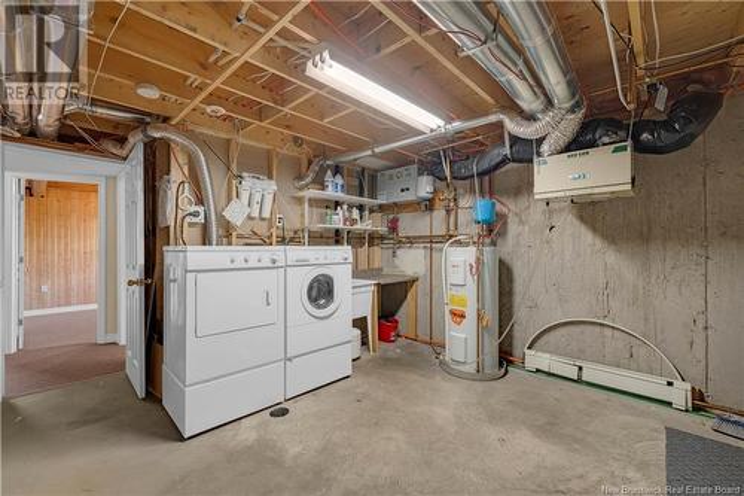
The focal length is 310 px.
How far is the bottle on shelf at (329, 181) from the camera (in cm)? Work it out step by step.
Edge pixels: (329, 168), (328, 192)
True span: about 28.9 cm
Apparent span = sqrt((329 - 328)^2 + (192 - 168)^2) = 24 px
Distance from the camera = focal length * true span / apparent span = 310 * 28.9 / 24 = 373.3 cm
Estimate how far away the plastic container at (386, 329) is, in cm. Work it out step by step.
Edge pixels: (388, 317), (388, 342)
True span: about 34.4 cm
Apparent span = 342 - 317 = 25 px
Distance from the camera = focal length * true span / apparent span = 310 * 34.4 / 25 = 426.6 cm
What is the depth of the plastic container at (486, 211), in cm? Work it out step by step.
Edge pixels: (484, 197), (484, 225)
True span: about 28.6 cm
Apparent span = 225 - 197 = 28 px
Distance from the camera = focal length * true span / apparent span = 310 * 28.6 / 28 = 316.6 cm
